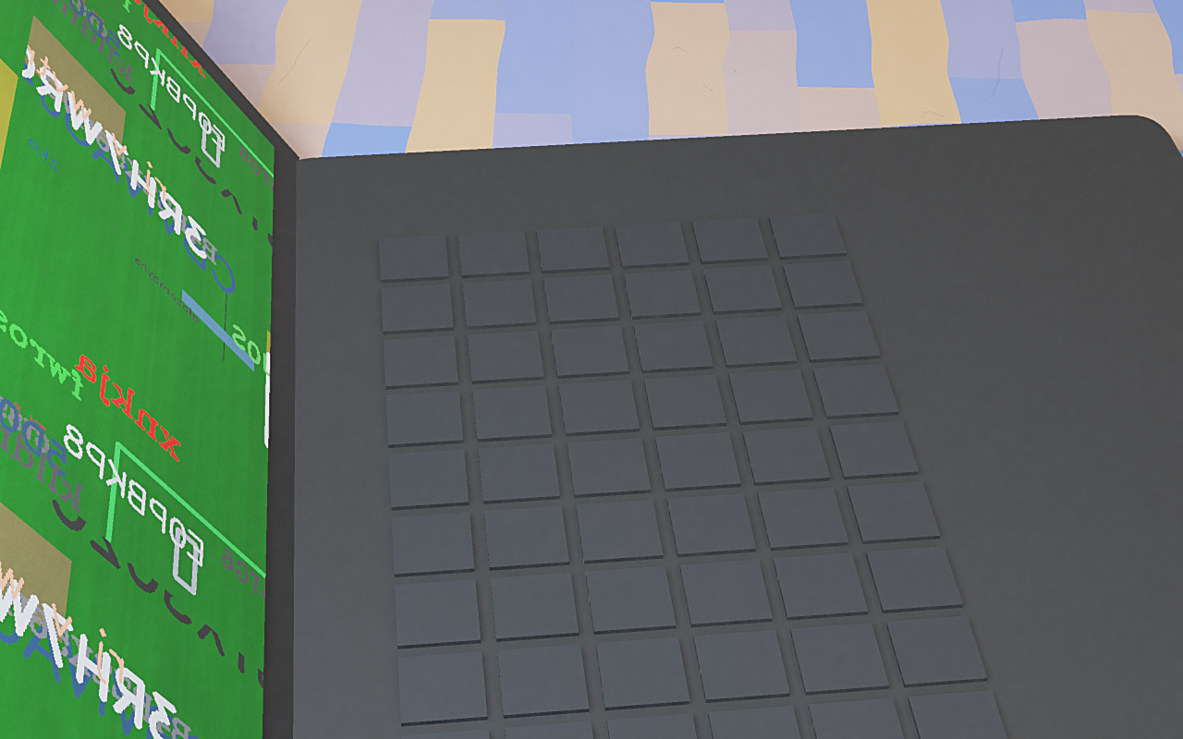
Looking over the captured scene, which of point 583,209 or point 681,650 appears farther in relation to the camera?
point 583,209

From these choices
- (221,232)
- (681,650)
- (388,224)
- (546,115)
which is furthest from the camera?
(546,115)

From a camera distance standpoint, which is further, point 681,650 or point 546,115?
point 546,115

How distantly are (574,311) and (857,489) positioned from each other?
83mm

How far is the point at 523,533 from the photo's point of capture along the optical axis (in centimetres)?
41.2

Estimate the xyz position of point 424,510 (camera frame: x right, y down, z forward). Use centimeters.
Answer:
(-3.4, 2.9, 41.9)

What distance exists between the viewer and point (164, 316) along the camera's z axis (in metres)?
0.406

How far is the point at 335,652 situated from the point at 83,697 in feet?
0.250

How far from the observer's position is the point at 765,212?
0.498 metres

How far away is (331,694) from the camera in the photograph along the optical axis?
15.01 inches

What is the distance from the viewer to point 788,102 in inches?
21.95

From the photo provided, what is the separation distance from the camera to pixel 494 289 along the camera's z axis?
1.551 ft

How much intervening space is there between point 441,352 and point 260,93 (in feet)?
0.453

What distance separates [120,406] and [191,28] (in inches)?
9.32

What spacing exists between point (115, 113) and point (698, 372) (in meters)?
0.138

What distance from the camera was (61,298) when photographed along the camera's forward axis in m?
0.373

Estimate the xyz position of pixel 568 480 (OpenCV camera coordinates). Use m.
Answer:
(-0.005, 0.023, 0.426)

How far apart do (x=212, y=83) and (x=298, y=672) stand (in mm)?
165

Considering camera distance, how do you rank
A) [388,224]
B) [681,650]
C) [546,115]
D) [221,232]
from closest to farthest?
[681,650]
[221,232]
[388,224]
[546,115]

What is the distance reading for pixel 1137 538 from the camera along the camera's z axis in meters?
0.415

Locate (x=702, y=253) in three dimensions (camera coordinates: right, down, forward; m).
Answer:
(0.027, -0.028, 0.484)

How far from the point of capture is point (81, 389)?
1.194 feet

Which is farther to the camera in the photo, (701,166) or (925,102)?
(925,102)
